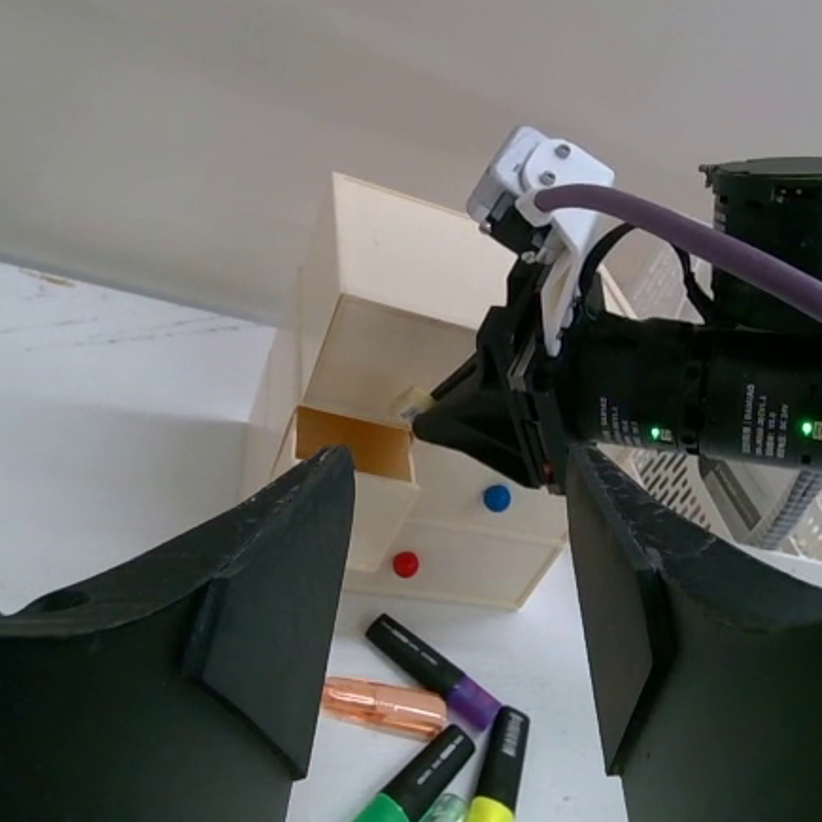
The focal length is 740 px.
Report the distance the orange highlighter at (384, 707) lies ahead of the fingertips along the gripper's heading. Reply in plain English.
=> The along-axis distance from the fingertips to the orange highlighter at (384, 707) works out to 2.0 in.
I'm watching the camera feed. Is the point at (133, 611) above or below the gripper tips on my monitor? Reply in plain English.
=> The point at (133, 611) appears below the gripper tips in the picture.
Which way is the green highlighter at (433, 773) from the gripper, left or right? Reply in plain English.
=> For alignment with the green highlighter at (433, 773), the direction of travel is left.
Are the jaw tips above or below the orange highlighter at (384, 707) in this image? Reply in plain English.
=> In the image, the jaw tips are above the orange highlighter at (384, 707).
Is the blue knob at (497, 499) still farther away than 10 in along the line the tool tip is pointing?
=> No.
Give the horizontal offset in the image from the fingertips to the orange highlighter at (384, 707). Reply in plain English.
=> With respect to the gripper tips, the lateral displacement of the orange highlighter at (384, 707) is 2.2 in to the left.
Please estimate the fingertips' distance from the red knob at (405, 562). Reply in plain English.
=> The gap from the gripper tips to the red knob at (405, 562) is around 15.7 in.
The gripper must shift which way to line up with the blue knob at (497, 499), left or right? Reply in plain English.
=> To reach the blue knob at (497, 499), the hand has to go right.
